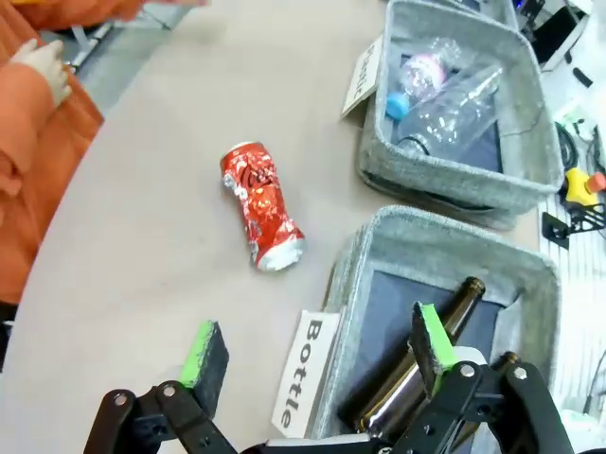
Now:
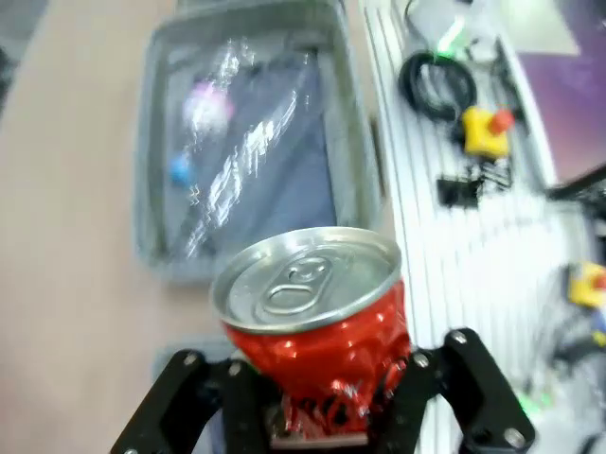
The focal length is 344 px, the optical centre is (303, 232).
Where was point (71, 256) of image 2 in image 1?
[258, 142]
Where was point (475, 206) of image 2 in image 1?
[566, 246]
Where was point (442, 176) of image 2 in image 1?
[547, 210]
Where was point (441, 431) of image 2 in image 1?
hidden
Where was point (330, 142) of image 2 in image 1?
[503, 137]
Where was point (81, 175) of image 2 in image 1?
[286, 84]
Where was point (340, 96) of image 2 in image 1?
[514, 107]
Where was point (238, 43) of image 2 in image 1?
[441, 44]
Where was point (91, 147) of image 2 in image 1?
[299, 67]
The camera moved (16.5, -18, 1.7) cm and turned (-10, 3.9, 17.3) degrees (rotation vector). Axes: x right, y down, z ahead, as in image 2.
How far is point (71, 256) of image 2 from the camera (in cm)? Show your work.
Same point in image 1: (258, 142)
Lens distortion: too large to triangulate
Estimated depth ≈ 35.5 cm
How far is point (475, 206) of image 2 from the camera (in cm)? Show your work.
Same point in image 1: (566, 246)
Lens distortion: too large to triangulate
Estimated depth ≈ 55.9 cm
